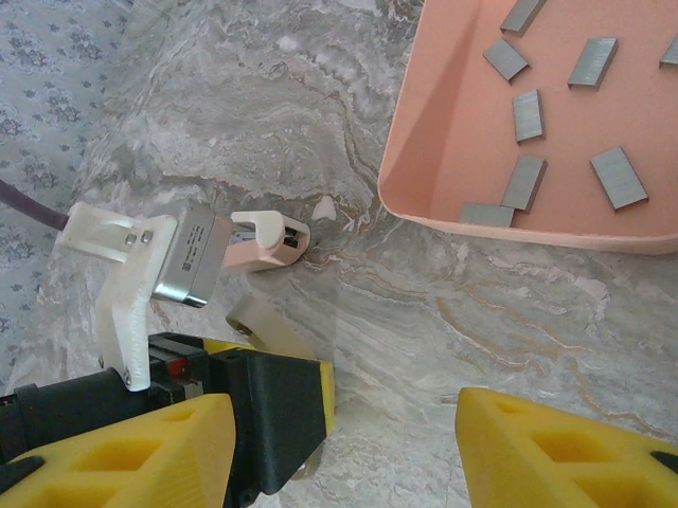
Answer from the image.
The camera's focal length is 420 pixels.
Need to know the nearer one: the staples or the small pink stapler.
The staples
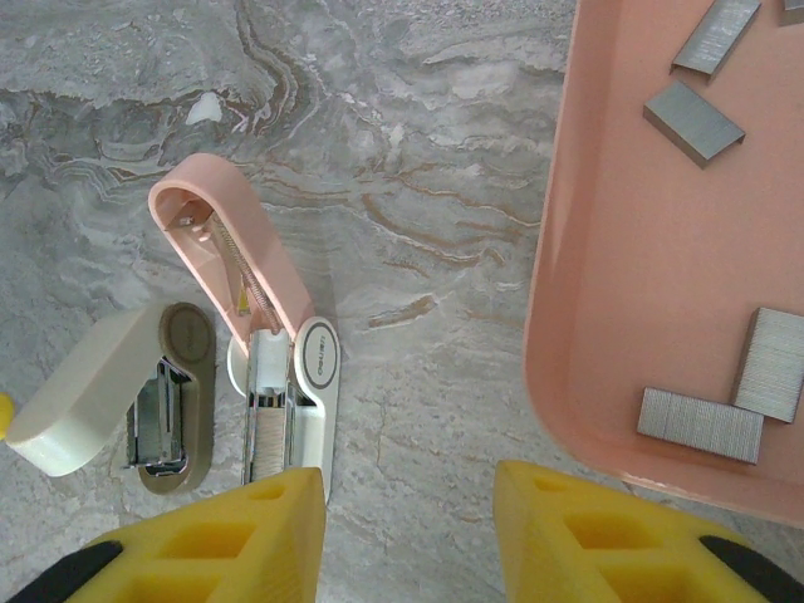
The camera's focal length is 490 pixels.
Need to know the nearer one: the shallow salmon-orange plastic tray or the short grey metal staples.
The short grey metal staples
